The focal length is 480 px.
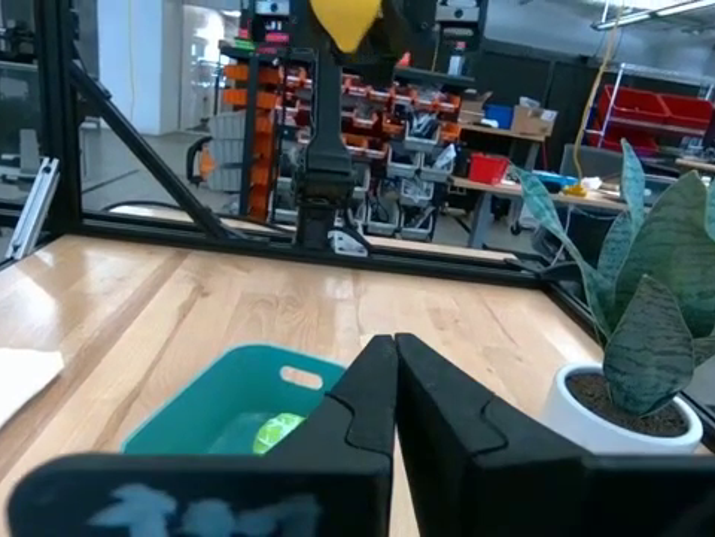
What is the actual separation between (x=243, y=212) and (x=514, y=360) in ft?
7.660

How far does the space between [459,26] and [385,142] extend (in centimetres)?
182.9

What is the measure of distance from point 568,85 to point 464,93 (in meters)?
1.994

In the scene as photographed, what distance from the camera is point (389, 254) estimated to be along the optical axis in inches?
29.77

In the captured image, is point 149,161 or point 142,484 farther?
point 149,161

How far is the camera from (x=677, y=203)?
0.197 metres

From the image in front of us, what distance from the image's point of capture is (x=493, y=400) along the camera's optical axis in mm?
72

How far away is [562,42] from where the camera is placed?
3.903m

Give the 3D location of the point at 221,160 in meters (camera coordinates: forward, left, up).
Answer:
(2.692, 0.765, 0.605)

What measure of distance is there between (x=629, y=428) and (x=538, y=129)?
3.691m

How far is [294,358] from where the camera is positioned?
36.0cm

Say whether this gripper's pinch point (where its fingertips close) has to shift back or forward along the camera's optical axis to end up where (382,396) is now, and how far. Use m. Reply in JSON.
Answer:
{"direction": "back", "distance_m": 0.036}

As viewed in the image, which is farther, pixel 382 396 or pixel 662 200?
pixel 662 200

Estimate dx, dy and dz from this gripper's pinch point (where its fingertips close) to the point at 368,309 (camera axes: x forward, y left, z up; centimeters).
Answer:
(47.2, -0.4, -3.0)

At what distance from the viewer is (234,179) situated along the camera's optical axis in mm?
2657

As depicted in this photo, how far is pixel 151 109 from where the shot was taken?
4.748 m

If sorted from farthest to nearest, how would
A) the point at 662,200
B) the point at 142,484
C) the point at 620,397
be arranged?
the point at 620,397, the point at 662,200, the point at 142,484

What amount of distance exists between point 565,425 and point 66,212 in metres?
0.667

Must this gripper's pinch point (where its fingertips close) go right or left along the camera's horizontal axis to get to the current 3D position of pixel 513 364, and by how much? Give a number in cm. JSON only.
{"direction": "right", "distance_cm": 15.3}

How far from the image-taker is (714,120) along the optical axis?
3.589 meters

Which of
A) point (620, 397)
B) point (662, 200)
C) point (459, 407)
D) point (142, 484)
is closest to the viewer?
point (142, 484)

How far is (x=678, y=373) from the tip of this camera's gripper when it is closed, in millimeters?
208

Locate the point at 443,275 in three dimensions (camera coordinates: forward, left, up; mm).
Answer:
(727, -128, -10)

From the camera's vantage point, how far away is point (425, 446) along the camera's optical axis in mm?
76

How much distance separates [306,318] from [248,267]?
6.15 inches

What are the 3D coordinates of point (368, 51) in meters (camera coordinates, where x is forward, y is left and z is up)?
(0.412, -0.009, 0.185)

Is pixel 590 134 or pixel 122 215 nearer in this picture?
pixel 122 215
